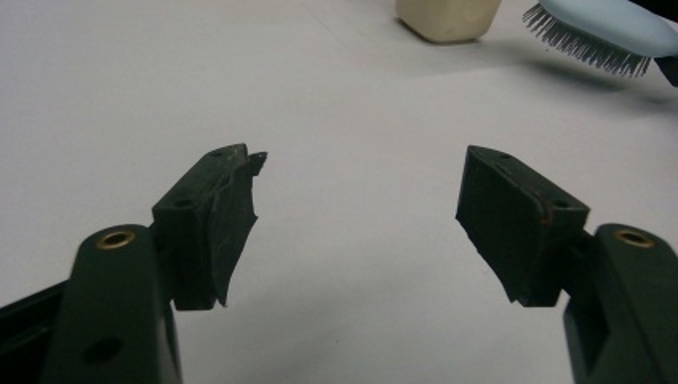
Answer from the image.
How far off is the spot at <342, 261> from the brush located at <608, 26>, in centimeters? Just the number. 30.3
